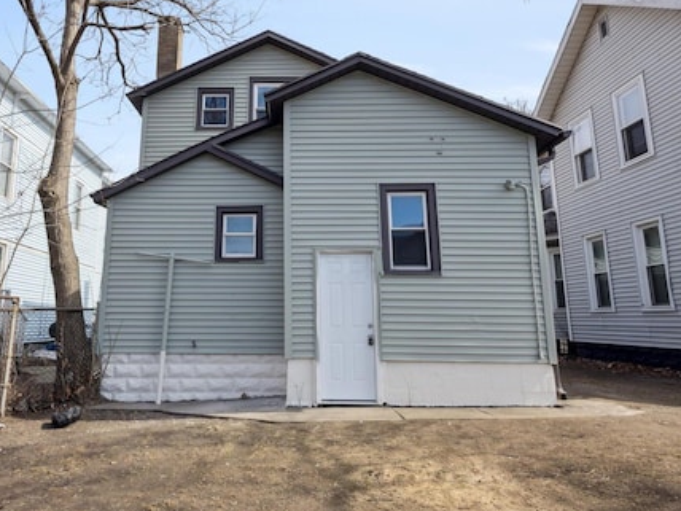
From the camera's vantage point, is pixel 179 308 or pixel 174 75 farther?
pixel 174 75

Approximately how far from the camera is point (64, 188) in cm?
893

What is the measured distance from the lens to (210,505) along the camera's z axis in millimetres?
3961

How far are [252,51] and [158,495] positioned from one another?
34.1 feet

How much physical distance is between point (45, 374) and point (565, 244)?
14514mm

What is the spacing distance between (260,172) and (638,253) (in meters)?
9.40

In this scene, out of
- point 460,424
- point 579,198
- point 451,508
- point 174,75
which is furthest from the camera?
point 579,198

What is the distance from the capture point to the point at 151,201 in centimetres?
866

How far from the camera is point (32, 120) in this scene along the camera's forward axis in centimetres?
1412

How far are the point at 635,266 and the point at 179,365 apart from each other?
10.8 meters

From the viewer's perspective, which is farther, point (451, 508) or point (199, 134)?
point (199, 134)

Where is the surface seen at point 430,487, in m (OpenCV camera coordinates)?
(0.74, 1.99, 4.48)

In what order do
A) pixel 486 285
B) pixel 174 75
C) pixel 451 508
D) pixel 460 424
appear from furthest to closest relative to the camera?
pixel 174 75 → pixel 486 285 → pixel 460 424 → pixel 451 508

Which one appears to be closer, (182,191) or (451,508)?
(451,508)

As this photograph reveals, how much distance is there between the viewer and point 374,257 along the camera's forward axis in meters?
8.03

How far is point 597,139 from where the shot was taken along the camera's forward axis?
46.8 ft

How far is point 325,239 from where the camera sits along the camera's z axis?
8017mm

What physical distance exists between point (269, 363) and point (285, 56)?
748cm

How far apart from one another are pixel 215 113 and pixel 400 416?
8.09 m

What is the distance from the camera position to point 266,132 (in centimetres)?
937

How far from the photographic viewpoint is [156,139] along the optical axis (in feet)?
37.0

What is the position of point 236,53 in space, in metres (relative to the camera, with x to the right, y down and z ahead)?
(-2.51, -4.84, 11.53)

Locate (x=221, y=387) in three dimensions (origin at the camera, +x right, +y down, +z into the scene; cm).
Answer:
(-204, 225, 838)
